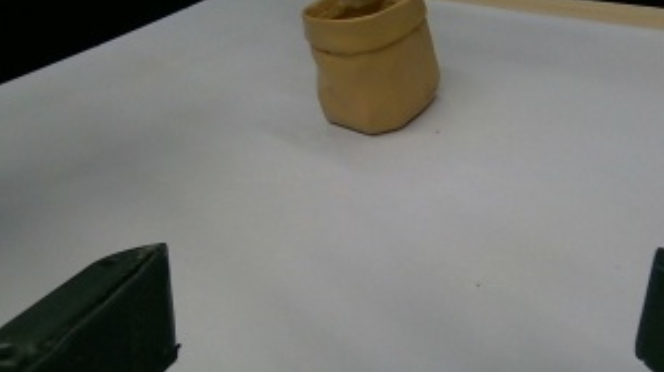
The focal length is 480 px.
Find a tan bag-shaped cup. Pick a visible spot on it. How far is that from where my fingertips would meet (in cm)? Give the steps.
Where the fingertips would meet: pixel (394, 250), depth ~ 11.2 cm
Tan bag-shaped cup: pixel (375, 57), depth ~ 27.5 cm
Forward = object depth - fingertip depth = 27.5 - 11.2 = 16.3 cm
Right of the fingertips ~ 0.2 cm
Down from the fingertips ~ -10.2 cm
Distance = sqrt(forward**2 + right**2 + down**2) = sqrt(16.3**2 + 0.2**2 + (-10.2)**2) = 19.2 cm
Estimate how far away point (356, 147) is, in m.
0.306
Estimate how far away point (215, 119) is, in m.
0.367
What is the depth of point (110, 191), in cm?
31.7
